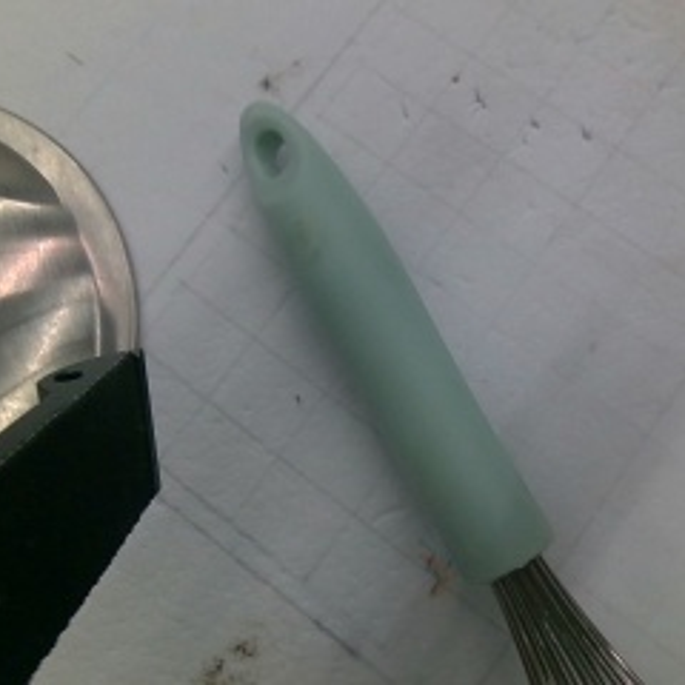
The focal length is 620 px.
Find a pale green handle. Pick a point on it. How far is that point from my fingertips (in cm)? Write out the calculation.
Where the fingertips would meet: pixel (444, 377), depth ≈ 11.2 cm
Pale green handle: pixel (440, 438), depth ≈ 12.7 cm
Ahead = object depth - fingertip depth = 12.7 - 11.2 = 1.5 cm
Right of the fingertips ≈ 0.1 cm
Down from the fingertips ≈ 1.3 cm
Distance = sqrt(ahead^2 + right^2 + down^2) = sqrt(1.5^2 + 0.1^2 + 1.3^2) = 2.0 cm
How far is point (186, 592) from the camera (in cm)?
14.2
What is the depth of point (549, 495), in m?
0.14
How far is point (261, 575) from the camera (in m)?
0.14
